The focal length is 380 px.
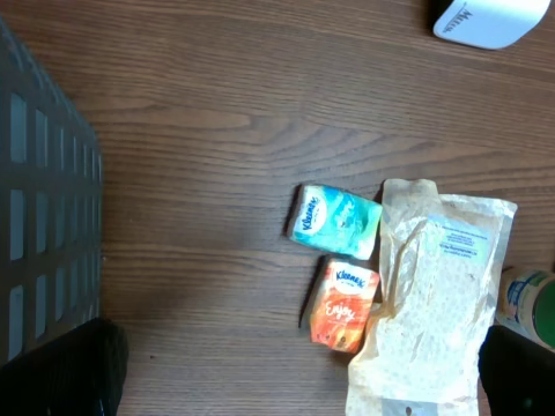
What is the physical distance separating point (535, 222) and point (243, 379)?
0.345 meters

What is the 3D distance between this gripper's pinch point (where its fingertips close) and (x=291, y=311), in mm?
264

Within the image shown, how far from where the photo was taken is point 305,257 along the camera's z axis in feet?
1.156

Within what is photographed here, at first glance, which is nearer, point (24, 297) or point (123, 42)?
point (24, 297)

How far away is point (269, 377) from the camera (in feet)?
1.144

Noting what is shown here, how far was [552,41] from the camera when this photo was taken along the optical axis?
15.35 inches

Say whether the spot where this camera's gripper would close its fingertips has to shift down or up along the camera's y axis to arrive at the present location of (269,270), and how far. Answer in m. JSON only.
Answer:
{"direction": "down", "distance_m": 0.024}

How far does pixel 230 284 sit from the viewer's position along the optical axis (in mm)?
343

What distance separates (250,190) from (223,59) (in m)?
0.120

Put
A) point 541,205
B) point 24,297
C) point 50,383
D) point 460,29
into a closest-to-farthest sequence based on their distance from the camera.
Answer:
point 50,383, point 24,297, point 460,29, point 541,205

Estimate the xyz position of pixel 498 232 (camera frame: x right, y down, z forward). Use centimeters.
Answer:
(22.1, 2.5, 36.0)

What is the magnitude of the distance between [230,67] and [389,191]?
18.5cm

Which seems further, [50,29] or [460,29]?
[460,29]

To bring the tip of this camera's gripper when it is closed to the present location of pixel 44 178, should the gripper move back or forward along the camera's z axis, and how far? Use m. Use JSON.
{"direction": "forward", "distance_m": 0.076}

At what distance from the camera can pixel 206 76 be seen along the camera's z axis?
340 millimetres

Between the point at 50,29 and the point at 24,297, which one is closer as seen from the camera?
the point at 24,297

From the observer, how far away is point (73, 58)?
32.4 cm

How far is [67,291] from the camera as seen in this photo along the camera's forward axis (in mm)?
206

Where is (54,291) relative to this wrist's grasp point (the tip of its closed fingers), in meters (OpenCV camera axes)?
(-0.110, 0.006, 0.089)

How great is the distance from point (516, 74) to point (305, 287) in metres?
0.316

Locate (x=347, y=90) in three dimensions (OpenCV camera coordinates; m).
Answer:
(0.068, -0.113, 0.358)

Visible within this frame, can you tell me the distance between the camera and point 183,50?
1.104 ft

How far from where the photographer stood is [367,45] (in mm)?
360

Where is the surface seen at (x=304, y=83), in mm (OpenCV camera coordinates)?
(26, -117, 352)

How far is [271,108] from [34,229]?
0.769ft

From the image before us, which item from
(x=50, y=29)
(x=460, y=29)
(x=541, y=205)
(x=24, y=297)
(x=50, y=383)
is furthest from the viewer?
(x=541, y=205)

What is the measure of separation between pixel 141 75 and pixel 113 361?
0.291 metres
